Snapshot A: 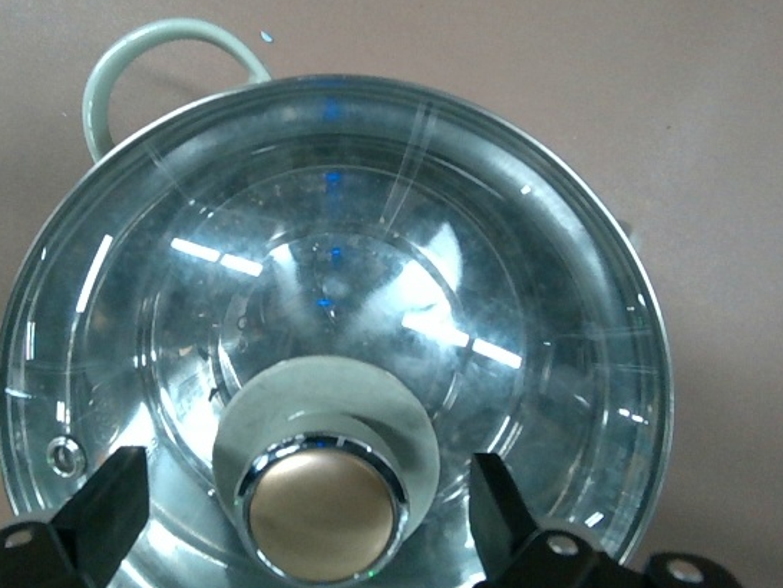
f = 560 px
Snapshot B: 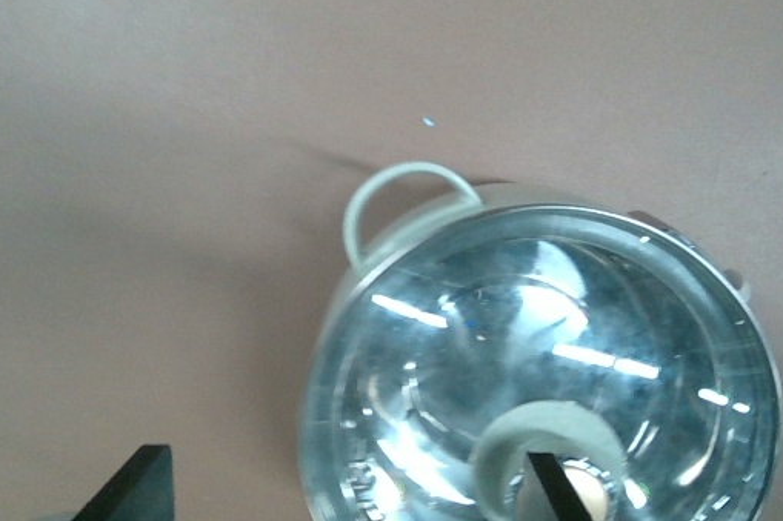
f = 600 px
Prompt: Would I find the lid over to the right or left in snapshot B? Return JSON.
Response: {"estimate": "right"}

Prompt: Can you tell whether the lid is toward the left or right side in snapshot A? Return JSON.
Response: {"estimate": "left"}

